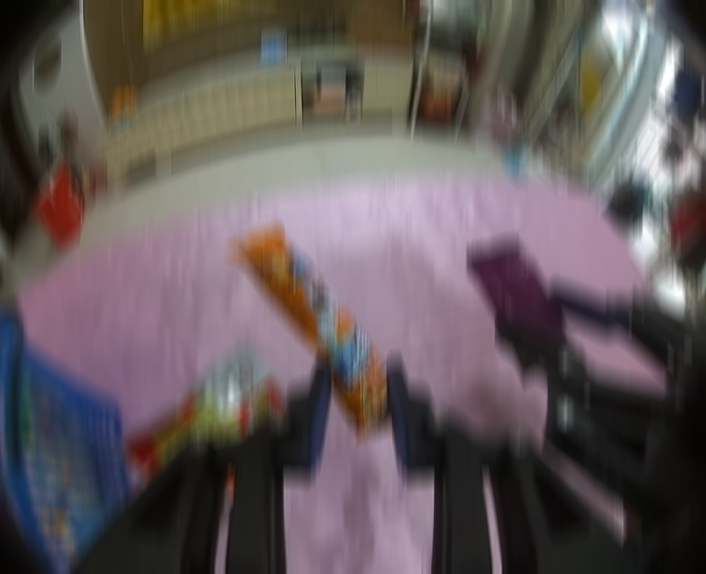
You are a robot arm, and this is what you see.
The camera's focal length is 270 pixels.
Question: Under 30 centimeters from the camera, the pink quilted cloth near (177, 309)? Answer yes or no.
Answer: Yes.

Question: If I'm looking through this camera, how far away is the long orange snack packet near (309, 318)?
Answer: 8.6 centimeters, roughly.

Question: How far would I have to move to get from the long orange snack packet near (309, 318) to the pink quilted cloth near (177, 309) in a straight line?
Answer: Close to 17.4 centimeters.

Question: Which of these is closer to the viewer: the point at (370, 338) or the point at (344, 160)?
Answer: Closer: the point at (370, 338)

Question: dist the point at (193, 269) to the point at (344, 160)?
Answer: The distance is about 101.3 centimeters.

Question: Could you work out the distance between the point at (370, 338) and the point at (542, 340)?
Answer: 12.2 centimeters

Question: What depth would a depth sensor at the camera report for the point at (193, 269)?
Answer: Depth: 21.4 centimeters.

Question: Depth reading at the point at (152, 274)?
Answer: 20.8 centimeters, roughly.

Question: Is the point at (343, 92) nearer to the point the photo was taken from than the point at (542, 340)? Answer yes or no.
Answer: No.

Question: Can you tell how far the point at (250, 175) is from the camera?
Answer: The point at (250, 175) sits about 98.0 centimeters away.

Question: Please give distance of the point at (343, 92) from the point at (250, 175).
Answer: 63.3 centimeters or so.

